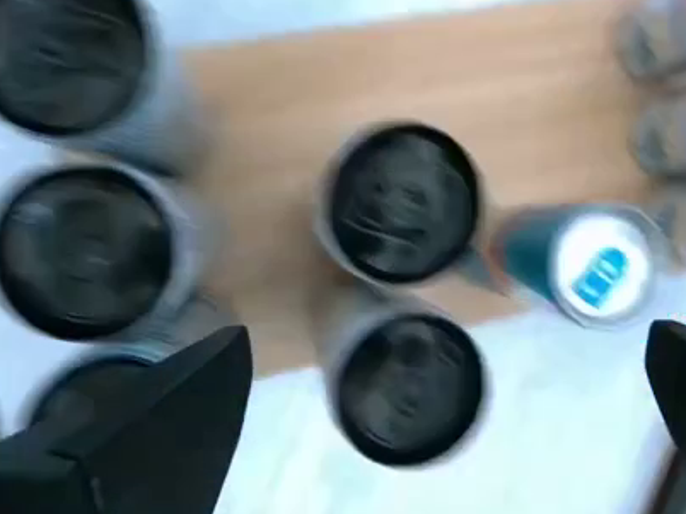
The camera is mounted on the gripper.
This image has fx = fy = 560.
If I push the light wooden board @ (502,74) from its left side, will it move away from the centre or toward the centre of the photo?
1: away from the centre 2: toward the centre

1

To look directly at the light wooden board @ (502,74), should a person sharing the camera's viewpoint turn left or right?
1: right 2: left

1

